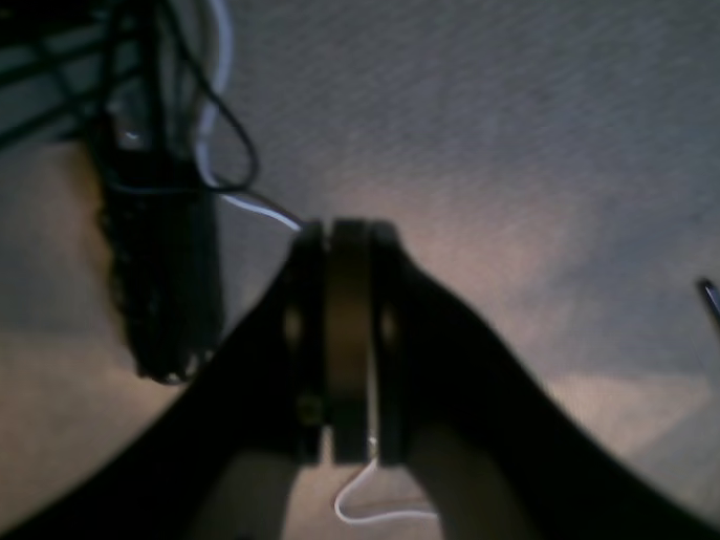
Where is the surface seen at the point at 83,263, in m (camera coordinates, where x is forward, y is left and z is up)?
(0.674, 0.326, 0.007)

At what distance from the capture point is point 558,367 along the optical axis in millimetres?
763

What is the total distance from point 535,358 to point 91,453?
0.644 metres

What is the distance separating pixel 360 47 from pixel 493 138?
0.543 feet

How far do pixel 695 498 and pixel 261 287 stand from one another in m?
0.769

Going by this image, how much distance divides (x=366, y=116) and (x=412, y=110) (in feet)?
0.155

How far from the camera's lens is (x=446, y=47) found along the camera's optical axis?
568mm

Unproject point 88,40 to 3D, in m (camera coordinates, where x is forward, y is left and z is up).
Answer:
(0.430, 0.200, 0.168)

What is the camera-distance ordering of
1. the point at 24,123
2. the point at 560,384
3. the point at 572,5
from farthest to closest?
the point at 560,384
the point at 572,5
the point at 24,123

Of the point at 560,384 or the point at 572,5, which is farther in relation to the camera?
the point at 560,384

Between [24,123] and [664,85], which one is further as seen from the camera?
[664,85]

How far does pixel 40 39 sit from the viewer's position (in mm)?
362

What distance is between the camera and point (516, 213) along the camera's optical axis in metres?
0.652

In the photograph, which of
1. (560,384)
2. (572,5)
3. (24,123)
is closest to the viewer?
(24,123)

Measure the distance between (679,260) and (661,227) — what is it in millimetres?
56

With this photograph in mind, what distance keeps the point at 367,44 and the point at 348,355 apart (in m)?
0.524

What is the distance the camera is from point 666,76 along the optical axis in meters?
0.587

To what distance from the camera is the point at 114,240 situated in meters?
0.598

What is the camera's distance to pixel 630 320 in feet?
2.390

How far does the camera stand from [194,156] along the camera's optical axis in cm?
60.2

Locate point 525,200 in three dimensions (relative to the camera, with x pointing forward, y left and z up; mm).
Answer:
(646, -183, 76)

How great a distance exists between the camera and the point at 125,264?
608 millimetres

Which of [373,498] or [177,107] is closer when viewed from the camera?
[177,107]
